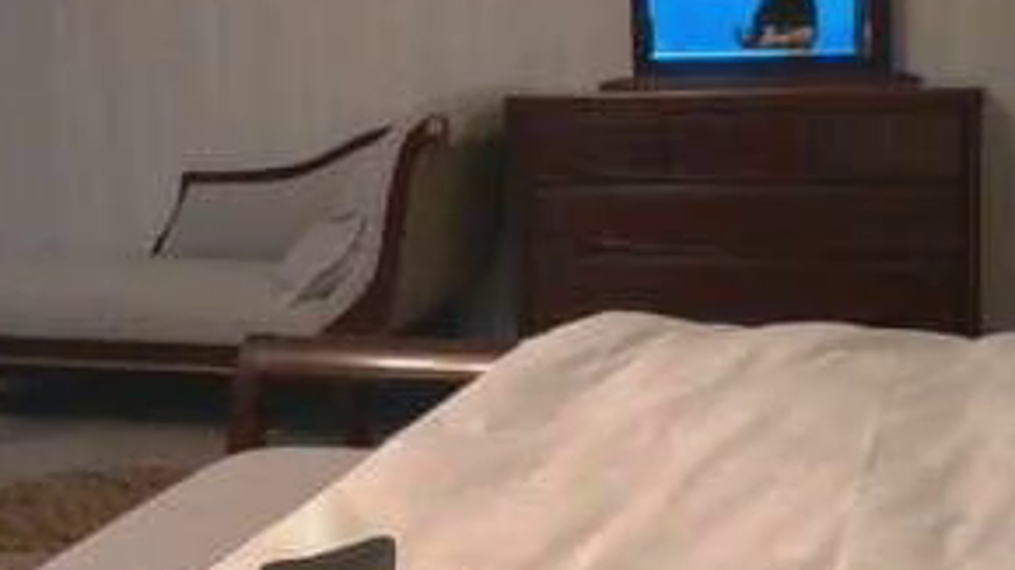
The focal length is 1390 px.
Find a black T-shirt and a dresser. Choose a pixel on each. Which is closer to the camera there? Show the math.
Black T-shirt: at (782, 12), depth ≈ 364.6 cm
Dresser: at (757, 204), depth ≈ 327.9 cm
Depths: 327.9 < 364.6
Closer to the camera: dresser
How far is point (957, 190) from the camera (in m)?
3.176
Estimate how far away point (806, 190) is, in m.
3.250
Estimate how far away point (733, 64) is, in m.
3.689
